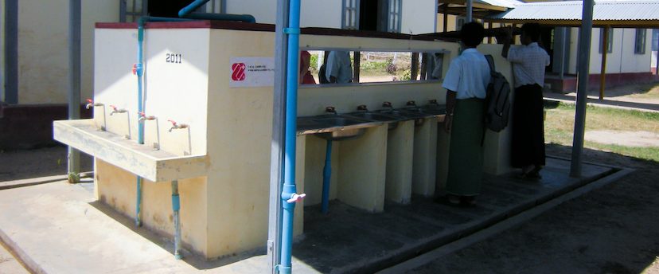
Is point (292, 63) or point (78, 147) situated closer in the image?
point (292, 63)

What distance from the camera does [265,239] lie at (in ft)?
14.8

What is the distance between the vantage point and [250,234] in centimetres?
439

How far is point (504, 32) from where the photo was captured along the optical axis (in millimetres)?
6801

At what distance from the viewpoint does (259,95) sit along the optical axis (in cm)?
423

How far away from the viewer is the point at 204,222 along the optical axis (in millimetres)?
4148

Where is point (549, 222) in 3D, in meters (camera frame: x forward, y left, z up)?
(5.64, -1.97, -0.76)

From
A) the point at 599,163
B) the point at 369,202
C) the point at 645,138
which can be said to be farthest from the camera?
the point at 645,138

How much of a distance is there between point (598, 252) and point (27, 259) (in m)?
4.20

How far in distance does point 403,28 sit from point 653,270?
8.67 m

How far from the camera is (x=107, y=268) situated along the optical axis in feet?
13.4

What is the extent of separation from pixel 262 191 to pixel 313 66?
131 cm

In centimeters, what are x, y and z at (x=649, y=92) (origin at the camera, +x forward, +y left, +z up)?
(2039, -1031, 143)

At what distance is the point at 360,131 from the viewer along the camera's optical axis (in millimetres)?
5312

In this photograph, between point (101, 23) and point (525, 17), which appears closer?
point (101, 23)

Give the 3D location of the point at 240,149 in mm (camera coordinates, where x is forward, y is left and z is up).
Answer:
(4219, 592, -82)

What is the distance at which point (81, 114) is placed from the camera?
8242mm

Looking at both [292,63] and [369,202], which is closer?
[292,63]

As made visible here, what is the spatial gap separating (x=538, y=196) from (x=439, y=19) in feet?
51.5

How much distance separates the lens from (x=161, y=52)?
14.2 feet

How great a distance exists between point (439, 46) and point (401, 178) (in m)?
1.53

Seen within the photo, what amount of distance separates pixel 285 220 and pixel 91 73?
19.0 ft

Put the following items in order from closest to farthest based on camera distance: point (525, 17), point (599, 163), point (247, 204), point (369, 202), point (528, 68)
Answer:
point (247, 204)
point (369, 202)
point (528, 68)
point (599, 163)
point (525, 17)
